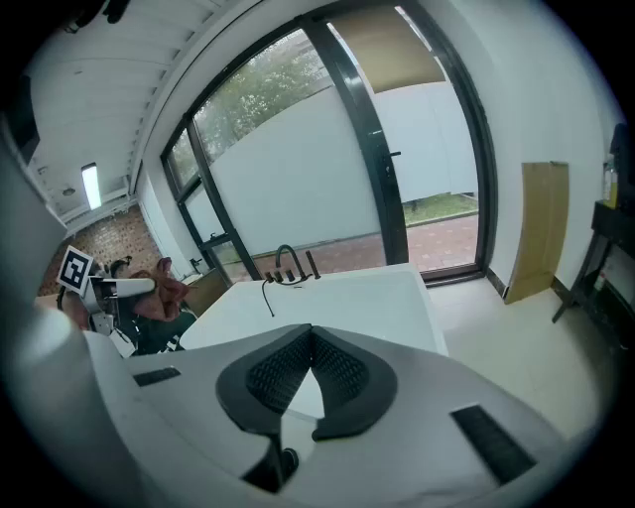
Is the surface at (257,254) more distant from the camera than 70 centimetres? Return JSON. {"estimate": true}
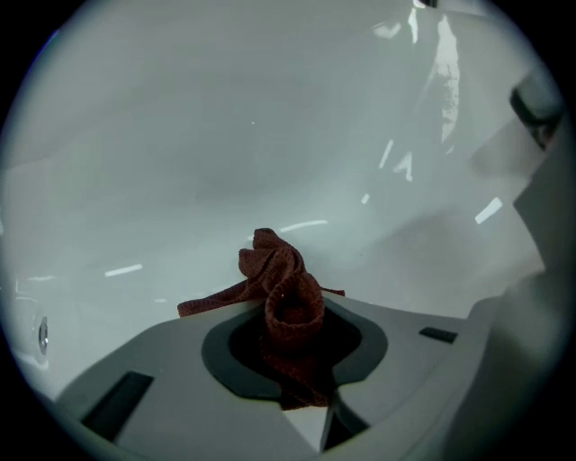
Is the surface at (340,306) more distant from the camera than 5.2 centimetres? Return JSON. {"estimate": true}
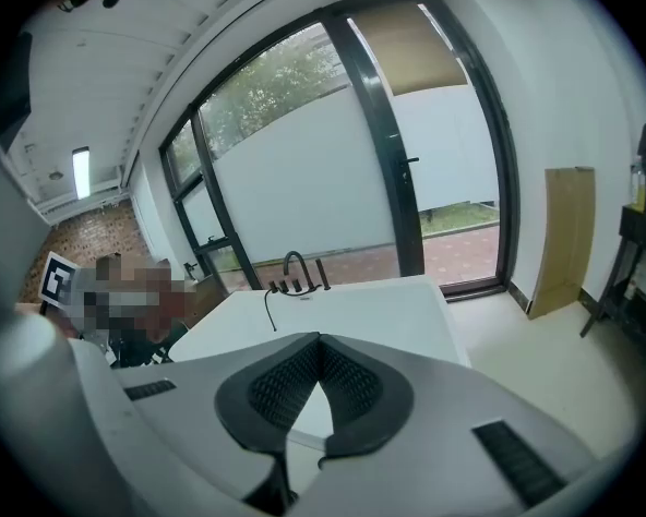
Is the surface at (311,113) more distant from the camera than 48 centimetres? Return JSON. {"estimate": true}
